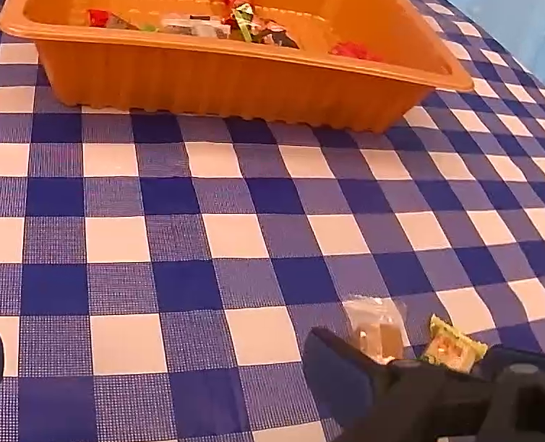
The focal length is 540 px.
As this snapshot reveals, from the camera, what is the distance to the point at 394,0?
0.382 meters

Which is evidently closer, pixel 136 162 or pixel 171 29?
pixel 136 162

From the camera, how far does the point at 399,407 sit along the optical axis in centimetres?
8.5

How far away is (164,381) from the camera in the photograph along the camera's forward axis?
0.197m

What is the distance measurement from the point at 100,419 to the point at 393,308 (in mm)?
146

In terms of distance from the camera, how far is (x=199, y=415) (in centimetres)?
19.2

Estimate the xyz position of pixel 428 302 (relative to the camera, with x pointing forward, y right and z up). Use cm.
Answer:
(26.5, 8.1, -4.1)

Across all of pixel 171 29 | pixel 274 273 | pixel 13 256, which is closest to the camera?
pixel 13 256

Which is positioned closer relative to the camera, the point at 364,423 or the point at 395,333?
the point at 364,423

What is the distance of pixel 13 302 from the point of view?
0.200m

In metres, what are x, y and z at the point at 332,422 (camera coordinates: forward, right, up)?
(0.205, 0.026, -0.079)

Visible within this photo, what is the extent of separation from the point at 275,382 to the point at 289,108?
17.6cm

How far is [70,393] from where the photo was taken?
18.2cm

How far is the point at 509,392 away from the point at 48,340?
169mm

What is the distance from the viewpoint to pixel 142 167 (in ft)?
0.903

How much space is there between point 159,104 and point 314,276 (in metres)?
0.136

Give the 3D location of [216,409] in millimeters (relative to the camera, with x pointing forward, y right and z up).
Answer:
(196, -19, -71)

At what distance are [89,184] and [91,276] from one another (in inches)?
2.28

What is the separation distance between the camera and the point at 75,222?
23.9cm

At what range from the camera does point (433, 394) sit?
0.292 ft

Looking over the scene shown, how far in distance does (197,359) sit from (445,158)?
238mm

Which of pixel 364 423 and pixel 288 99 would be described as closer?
pixel 364 423

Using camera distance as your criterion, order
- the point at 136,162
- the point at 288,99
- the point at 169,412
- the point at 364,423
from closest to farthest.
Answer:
1. the point at 364,423
2. the point at 169,412
3. the point at 136,162
4. the point at 288,99
